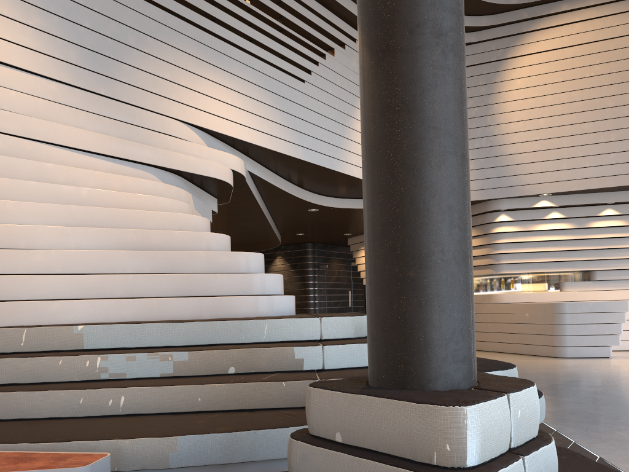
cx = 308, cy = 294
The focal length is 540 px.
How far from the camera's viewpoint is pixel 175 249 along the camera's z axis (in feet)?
14.2

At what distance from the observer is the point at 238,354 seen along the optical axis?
3500mm

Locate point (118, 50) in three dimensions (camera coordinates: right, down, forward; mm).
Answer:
(-1707, -2198, 4883)

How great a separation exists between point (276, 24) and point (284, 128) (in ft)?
4.27

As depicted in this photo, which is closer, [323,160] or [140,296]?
[140,296]

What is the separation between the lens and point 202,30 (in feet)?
19.1

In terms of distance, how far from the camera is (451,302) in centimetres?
176

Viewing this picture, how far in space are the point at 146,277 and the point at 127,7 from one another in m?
2.74

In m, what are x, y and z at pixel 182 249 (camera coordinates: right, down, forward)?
(-1.01, -0.36, 4.34)

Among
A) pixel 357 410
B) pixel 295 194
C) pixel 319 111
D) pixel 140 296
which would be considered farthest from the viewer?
pixel 295 194

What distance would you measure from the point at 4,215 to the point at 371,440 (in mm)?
3326

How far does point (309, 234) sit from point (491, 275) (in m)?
4.63

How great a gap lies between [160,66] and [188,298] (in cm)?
266

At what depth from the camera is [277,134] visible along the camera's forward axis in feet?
21.9

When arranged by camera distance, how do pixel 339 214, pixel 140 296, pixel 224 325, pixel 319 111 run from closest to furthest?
1. pixel 224 325
2. pixel 140 296
3. pixel 319 111
4. pixel 339 214

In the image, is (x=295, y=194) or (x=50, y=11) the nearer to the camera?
(x=50, y=11)

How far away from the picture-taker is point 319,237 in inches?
550

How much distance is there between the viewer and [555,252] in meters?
9.62

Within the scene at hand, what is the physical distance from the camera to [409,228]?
1758mm

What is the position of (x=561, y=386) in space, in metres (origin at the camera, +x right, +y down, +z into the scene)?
(2.80, 1.02, 6.00)

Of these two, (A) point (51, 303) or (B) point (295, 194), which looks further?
(B) point (295, 194)

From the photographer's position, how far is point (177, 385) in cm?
319

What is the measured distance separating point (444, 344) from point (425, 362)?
8 centimetres
